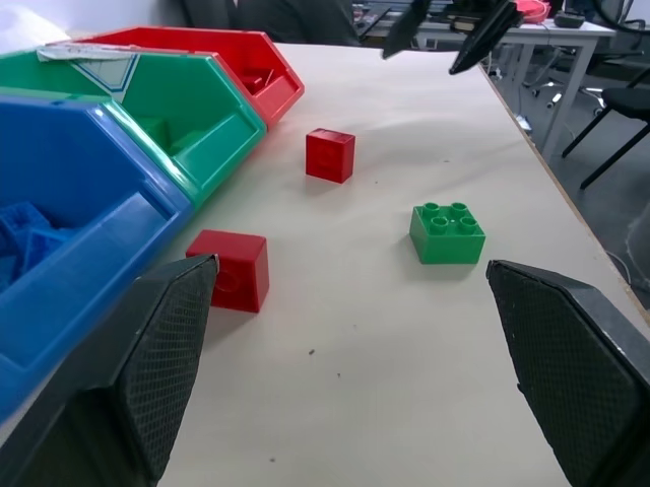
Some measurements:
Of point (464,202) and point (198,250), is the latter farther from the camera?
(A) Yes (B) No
(B)
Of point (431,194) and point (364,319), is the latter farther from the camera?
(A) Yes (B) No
(B)
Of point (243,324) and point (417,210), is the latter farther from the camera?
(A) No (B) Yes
(B)
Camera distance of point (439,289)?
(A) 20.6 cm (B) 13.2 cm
(A)
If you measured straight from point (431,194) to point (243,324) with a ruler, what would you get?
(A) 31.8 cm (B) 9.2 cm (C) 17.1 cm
(C)
